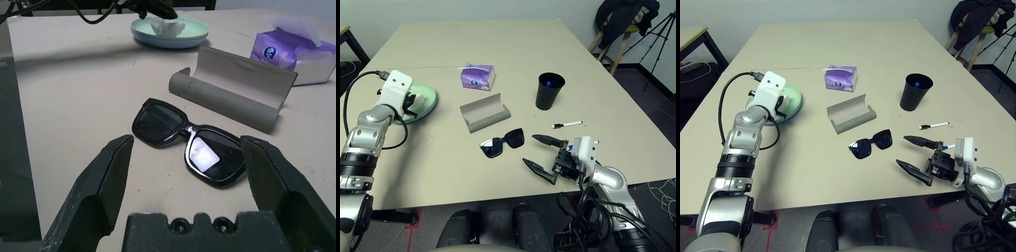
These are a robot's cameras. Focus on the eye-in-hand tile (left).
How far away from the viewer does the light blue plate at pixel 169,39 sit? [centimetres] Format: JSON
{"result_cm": 42.7}
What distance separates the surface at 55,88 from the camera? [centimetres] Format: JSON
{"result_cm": 27.8}
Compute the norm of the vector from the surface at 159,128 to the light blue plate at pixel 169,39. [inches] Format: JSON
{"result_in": 10.9}
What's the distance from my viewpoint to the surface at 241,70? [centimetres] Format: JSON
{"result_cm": 31.3}
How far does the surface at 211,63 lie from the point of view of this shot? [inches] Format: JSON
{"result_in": 13.2}
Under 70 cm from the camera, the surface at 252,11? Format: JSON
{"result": false}
